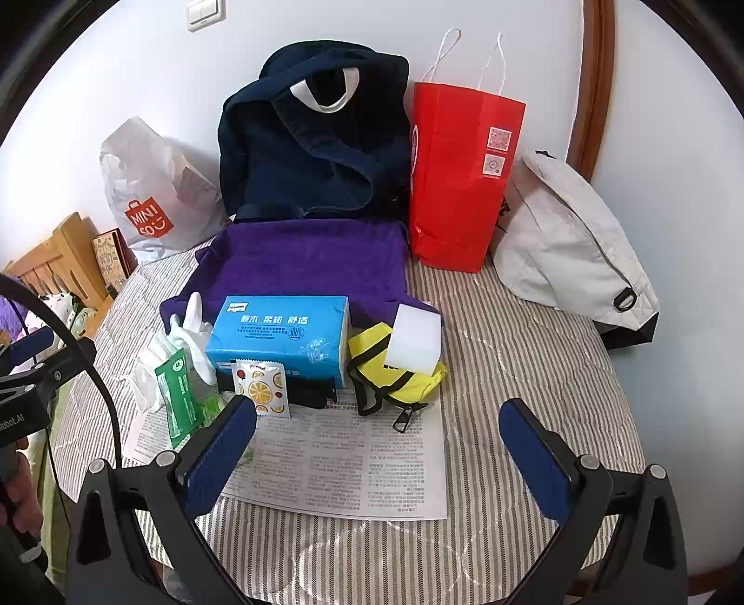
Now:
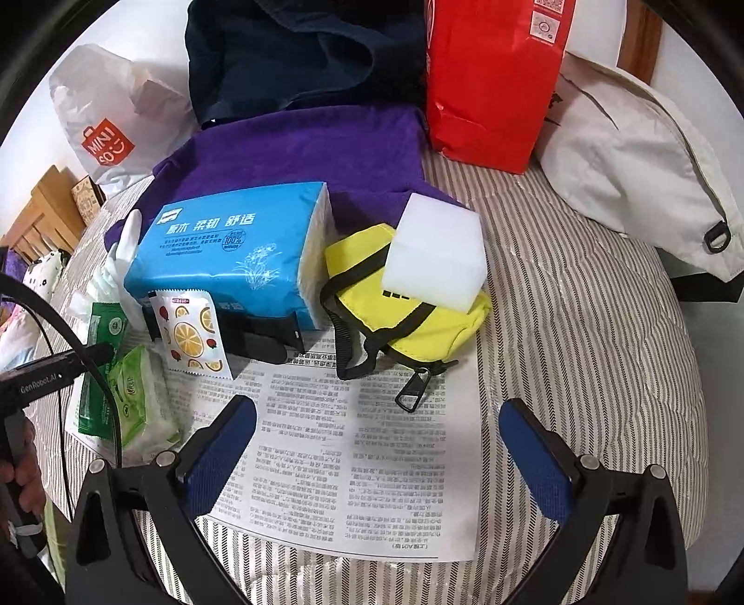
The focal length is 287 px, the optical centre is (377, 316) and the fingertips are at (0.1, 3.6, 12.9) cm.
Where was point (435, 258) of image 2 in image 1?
[413, 347]
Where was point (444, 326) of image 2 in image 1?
[419, 383]
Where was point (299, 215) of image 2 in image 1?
[335, 320]
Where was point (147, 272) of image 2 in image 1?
[229, 346]
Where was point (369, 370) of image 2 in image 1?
[377, 410]
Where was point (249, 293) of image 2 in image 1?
[308, 366]
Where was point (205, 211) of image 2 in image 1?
[268, 308]
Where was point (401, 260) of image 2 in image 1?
[394, 349]
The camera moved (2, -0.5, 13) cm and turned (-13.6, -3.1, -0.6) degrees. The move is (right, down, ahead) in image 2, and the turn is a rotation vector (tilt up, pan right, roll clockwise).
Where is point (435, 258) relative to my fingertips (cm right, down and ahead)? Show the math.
Same point in image 1: (413, 347)
Lens distortion: too large to triangulate
Depth by eye ≈ 14.5 cm
Right of the camera ≈ 3.0 cm
Down from the camera ≈ -3.1 cm
From the fingertips = (right, down, depth) - fingertips = (3.0, -3.1, 14.5) - (0.1, 3.6, 12.9) = (2.9, -6.7, 1.6) cm
Would the fingertips close on that exact spot? no
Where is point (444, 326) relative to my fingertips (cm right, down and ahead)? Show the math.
Same point in image 1: (419, 383)
Lens distortion: too large to triangulate
Depth by eye ≈ 15.5 cm
Right of the camera = (x - centre x) × depth / focal length = (444 - 377) × 15.5 / 287 = 3.6 cm
Down from the camera = (y - centre y) × depth / focal length = (326 - 316) × 15.5 / 287 = 0.5 cm
From the fingertips = (right, down, depth) - fingertips = (3.6, 0.5, 15.5) - (0.1, 3.6, 12.9) = (3.5, -3.1, 2.6) cm
Would the fingertips close on that exact spot? no
